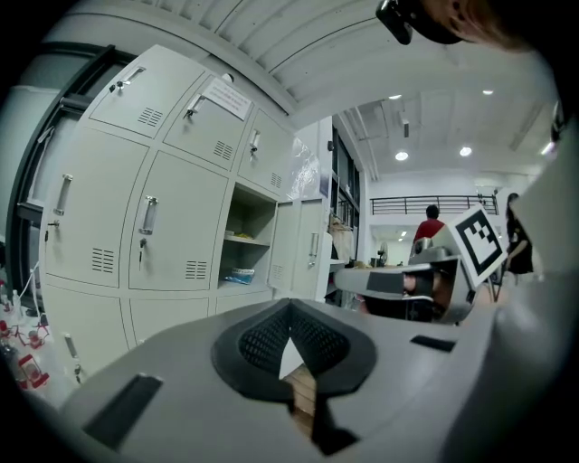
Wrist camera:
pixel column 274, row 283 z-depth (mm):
626
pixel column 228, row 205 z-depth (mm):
485
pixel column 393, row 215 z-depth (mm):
5090
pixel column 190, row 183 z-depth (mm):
376
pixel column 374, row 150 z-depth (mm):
4512
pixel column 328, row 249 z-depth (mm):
1004
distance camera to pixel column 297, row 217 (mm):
601
